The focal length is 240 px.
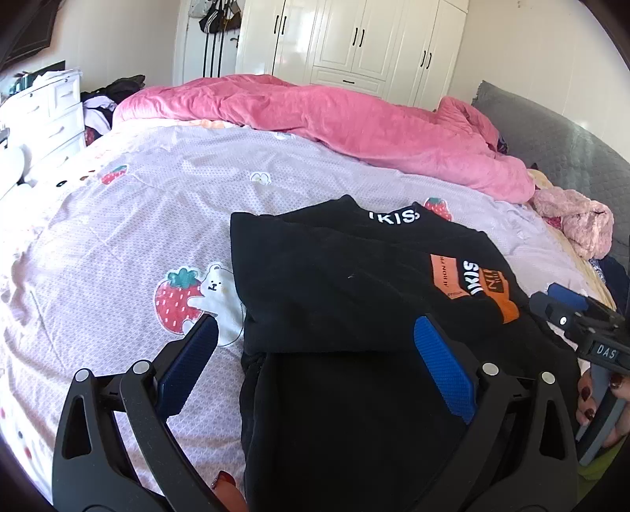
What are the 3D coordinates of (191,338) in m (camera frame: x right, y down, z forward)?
(-0.049, 0.035, 0.084)

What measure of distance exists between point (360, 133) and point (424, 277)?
1.223 feet

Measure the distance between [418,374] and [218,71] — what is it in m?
3.443

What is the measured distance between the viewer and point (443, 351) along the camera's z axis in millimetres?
79

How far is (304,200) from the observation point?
0.333 m

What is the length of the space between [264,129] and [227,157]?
20.6 centimetres

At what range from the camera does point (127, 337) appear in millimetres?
146

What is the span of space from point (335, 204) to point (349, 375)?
0.218 m

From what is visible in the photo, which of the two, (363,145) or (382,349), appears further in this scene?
(363,145)

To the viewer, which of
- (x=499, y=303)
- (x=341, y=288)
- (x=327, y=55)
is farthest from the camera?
(x=327, y=55)

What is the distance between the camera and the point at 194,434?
4.34 inches

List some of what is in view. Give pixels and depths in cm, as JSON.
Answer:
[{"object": "lilac strawberry-print sheet", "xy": [118, 221], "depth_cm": 23.3}, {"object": "printed strawberry-and-bear motif", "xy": [193, 299], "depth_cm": 19.4}]

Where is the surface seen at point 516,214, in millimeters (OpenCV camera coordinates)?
(574, -105, 508)

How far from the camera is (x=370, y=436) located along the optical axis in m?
0.124

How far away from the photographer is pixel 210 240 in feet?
0.824

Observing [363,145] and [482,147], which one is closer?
[363,145]

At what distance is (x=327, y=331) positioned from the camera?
17.4 centimetres

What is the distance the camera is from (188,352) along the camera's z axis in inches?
3.05
